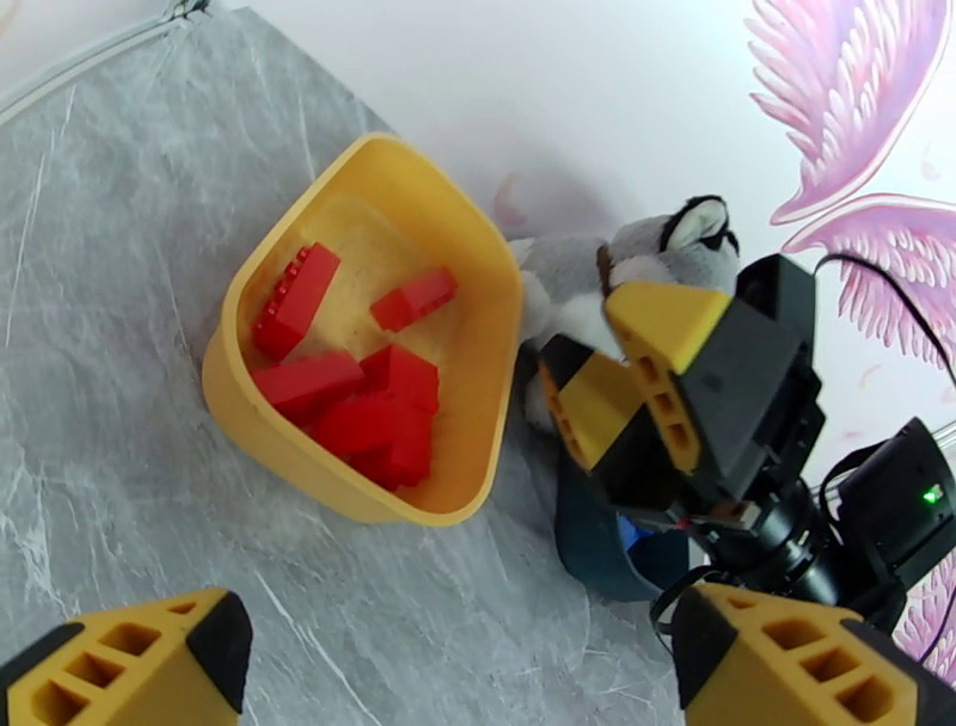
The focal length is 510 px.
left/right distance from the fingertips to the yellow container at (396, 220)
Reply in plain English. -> Lining my fingers up with the yellow container takes a sideways move of 5.2 cm to the left.
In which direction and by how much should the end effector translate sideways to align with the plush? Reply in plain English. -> With respect to the gripper tips, the lateral displacement of the plush is 14.7 cm to the right.
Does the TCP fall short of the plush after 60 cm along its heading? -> no
